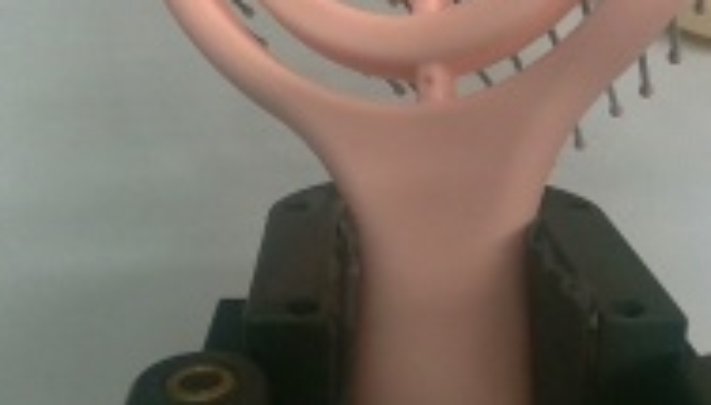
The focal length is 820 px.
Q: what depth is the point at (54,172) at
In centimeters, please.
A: 17.7
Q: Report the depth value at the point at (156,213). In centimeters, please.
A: 17.5
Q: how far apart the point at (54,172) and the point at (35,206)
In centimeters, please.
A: 0.9
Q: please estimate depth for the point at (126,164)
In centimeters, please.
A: 18.0
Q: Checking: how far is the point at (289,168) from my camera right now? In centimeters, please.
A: 18.4
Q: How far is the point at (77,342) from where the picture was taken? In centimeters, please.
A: 16.0
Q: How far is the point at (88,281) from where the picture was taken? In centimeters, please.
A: 16.6
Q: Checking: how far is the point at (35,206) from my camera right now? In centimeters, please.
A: 17.3
